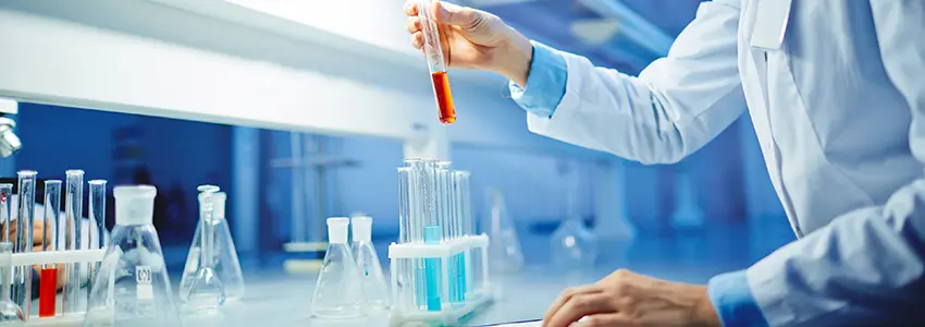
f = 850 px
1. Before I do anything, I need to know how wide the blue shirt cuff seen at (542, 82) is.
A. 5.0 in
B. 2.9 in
B.
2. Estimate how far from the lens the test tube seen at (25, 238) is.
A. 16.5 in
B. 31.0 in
B.
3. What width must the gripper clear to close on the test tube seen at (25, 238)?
0.6 in
